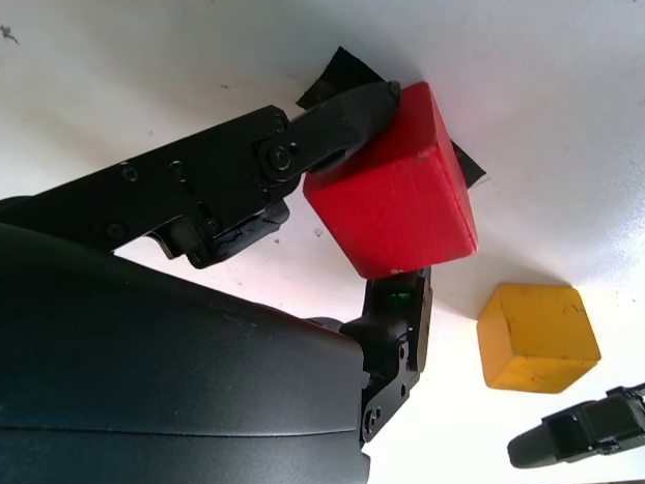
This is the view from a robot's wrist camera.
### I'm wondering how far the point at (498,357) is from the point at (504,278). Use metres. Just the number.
0.045

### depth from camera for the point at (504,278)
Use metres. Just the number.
0.235

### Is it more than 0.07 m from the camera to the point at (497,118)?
Yes.

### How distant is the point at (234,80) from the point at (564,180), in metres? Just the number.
0.147

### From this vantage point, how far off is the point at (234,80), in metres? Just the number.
0.157

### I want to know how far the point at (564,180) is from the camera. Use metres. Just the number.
0.177

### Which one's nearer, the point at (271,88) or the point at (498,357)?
point at (271,88)

